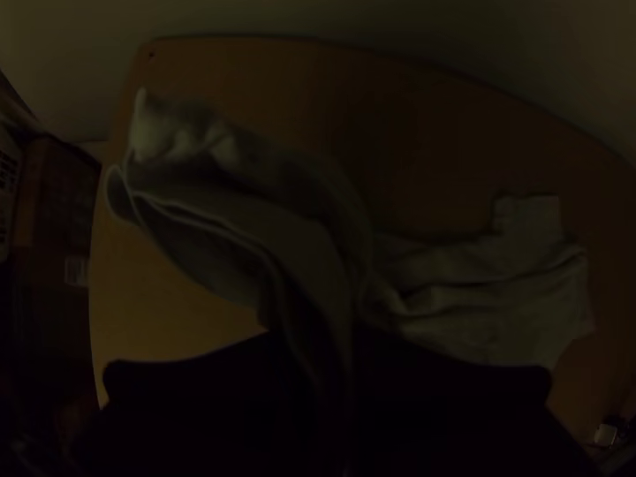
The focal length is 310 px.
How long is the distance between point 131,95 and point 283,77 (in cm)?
18.8

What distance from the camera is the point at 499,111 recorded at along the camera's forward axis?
0.378 metres

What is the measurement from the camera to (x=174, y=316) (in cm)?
27.0

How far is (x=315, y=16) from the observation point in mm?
314

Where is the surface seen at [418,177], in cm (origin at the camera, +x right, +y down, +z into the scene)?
(11.5, -7.0, 33.4)

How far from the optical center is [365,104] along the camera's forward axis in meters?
0.335

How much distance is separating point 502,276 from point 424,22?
1.125 feet

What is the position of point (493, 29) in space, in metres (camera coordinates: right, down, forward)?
(0.233, -0.285, 0.288)

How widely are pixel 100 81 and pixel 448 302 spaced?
63.0cm

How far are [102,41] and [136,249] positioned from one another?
0.331 m

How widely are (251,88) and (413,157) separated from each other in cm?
20.4

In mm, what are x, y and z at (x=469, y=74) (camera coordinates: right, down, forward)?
(242, -267, 398)

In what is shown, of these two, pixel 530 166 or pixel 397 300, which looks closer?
pixel 397 300

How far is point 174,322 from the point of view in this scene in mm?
269

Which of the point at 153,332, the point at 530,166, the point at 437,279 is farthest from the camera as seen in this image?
the point at 530,166

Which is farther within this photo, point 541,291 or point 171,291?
point 541,291

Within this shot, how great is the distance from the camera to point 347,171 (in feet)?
1.047

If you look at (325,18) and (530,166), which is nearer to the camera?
(325,18)

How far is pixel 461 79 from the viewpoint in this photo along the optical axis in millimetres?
373

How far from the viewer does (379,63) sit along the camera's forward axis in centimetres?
34.9

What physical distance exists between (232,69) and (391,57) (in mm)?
210

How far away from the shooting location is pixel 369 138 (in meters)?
0.330

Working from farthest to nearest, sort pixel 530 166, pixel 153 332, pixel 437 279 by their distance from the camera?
pixel 530 166 → pixel 437 279 → pixel 153 332
